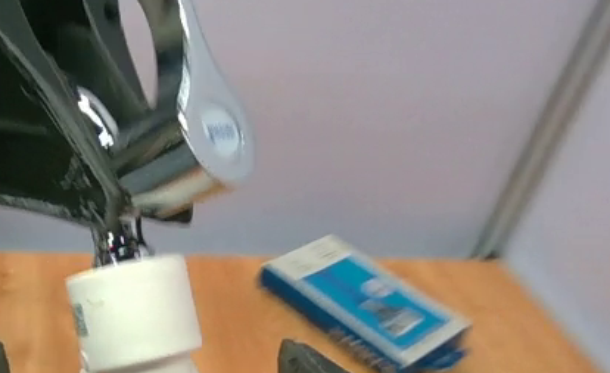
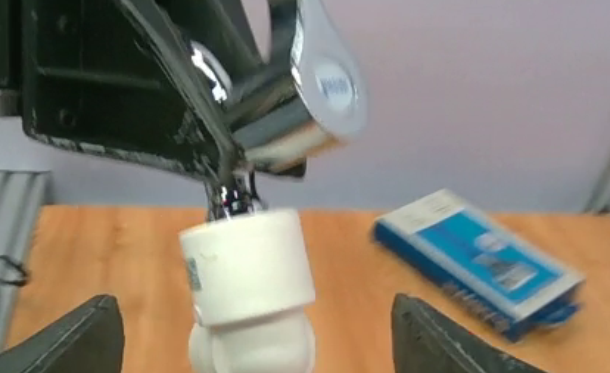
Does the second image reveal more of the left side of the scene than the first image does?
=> Yes
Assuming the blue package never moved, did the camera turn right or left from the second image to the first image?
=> Right
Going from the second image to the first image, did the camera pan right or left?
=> Right
